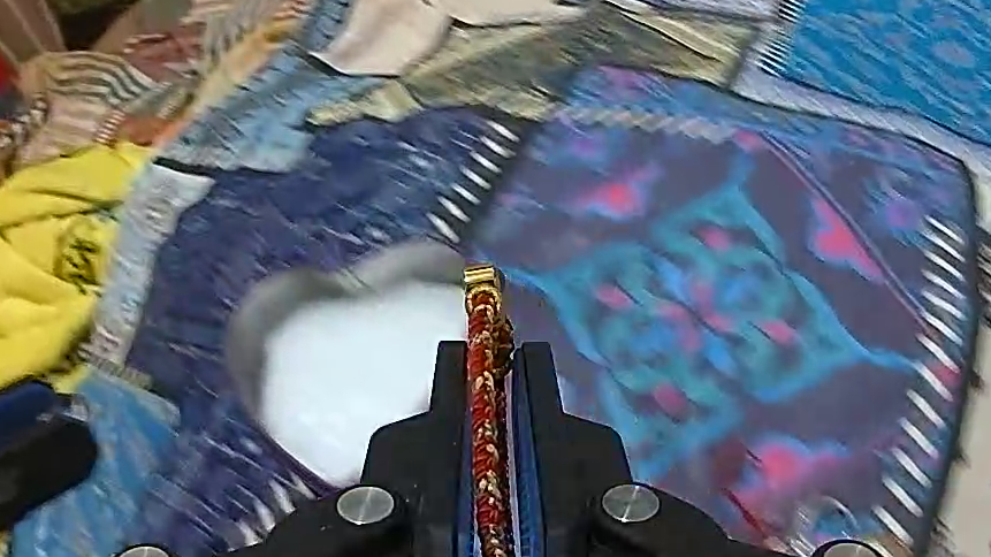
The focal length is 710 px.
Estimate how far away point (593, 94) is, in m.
0.338
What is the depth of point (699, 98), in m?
0.322
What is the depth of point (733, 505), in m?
0.202
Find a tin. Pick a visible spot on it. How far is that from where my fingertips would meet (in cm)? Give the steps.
Where the fingertips would meet: at (484, 386), depth ≈ 12.9 cm
Tin: at (343, 360), depth ≈ 24.8 cm
Ahead = object depth - fingertip depth = 24.8 - 12.9 = 11.9 cm
Right of the fingertips ≈ -5.0 cm
Down from the fingertips ≈ 2.5 cm
Total distance = sqrt(ahead^2 + right^2 + down^2) = sqrt(11.9^2 + (-5.0)^2 + 2.5^2) = 13.1 cm
